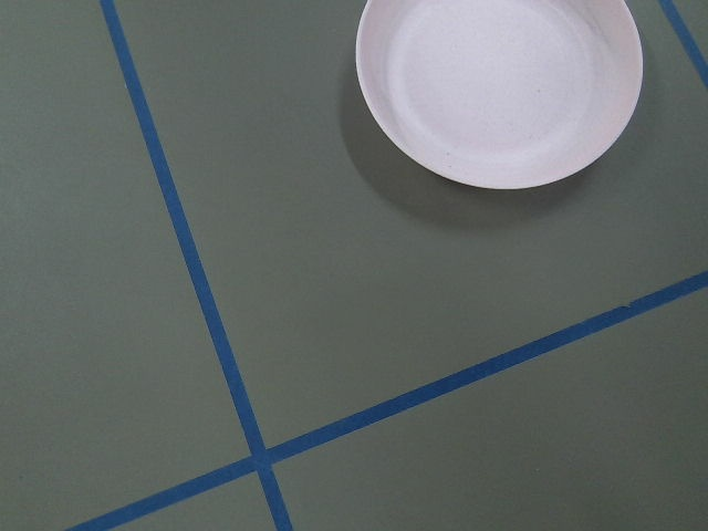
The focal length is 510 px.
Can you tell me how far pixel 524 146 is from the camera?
367mm

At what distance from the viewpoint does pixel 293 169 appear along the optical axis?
371 mm

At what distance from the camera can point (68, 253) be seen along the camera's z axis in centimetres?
36.1

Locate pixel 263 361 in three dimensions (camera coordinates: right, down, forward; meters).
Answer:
(-0.061, 0.064, 0.349)

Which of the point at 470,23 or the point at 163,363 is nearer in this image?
the point at 163,363

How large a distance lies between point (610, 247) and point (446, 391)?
154 millimetres

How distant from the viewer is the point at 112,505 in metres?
0.335

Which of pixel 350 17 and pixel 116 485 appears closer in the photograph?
pixel 116 485

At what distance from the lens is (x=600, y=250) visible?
36.1cm

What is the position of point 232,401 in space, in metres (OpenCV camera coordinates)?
(-0.081, 0.090, 0.345)

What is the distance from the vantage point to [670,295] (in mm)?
356

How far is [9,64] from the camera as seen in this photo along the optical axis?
38.4 cm

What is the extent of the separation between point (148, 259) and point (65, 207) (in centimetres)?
7.3

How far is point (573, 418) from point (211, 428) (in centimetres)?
24.2

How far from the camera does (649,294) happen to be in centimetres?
35.6

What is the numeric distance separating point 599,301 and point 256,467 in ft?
0.848

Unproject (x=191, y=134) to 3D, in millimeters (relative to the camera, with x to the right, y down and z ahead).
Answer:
(-118, -97, 375)

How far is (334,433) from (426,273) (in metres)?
0.125

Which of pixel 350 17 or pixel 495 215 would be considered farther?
pixel 350 17

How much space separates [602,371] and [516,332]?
0.063 metres

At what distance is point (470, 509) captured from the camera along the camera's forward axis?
33.4 centimetres
